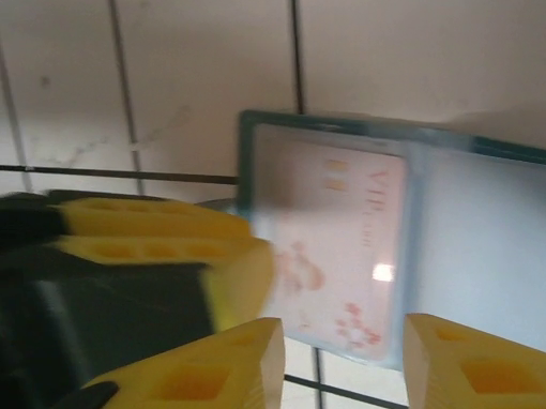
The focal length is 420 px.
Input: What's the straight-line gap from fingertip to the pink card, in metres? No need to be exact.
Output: 0.08 m
